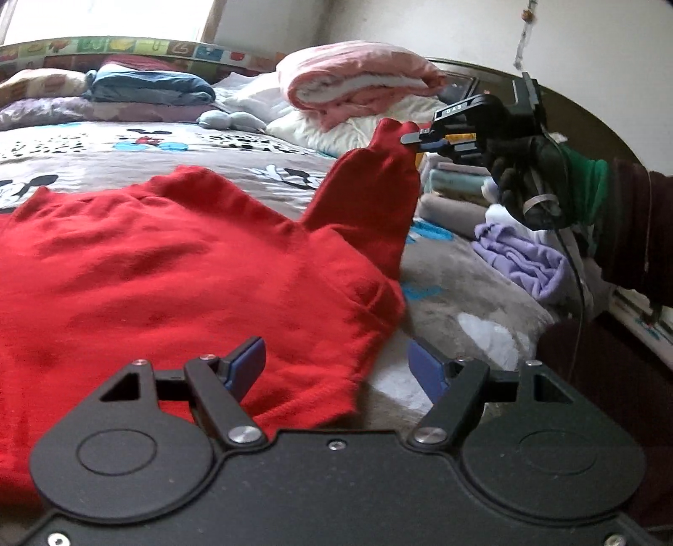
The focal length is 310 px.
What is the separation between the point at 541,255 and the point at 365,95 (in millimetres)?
800

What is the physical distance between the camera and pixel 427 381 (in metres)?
0.112

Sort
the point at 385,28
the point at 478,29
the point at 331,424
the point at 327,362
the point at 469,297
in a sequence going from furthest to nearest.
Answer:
the point at 385,28 > the point at 478,29 > the point at 469,297 > the point at 327,362 > the point at 331,424

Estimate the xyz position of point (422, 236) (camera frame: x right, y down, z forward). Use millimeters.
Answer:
(129, -51, 473)

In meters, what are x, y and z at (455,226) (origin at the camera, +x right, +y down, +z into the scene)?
(0.215, -0.080, 0.549)

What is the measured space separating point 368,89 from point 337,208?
81.4 cm

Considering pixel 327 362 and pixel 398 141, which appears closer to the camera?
pixel 327 362

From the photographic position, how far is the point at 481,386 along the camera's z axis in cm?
7.8

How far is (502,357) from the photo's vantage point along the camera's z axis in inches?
10.00

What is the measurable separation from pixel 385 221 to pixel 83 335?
0.293m

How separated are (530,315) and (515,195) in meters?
0.171

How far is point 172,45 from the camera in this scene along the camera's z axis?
1141 millimetres

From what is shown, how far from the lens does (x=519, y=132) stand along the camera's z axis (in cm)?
25.7

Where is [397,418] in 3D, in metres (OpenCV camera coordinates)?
(0.035, 0.089, 0.170)

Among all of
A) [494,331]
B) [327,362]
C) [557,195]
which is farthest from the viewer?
[494,331]

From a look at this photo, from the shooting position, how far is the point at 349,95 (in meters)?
0.927

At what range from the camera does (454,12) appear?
104.4 centimetres

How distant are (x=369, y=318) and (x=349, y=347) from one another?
0.120ft

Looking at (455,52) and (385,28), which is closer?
(455,52)

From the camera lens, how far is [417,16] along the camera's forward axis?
118.9 centimetres

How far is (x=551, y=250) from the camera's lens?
0.386 m

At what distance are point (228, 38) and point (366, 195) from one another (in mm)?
1743

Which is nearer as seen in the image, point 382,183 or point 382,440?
point 382,440
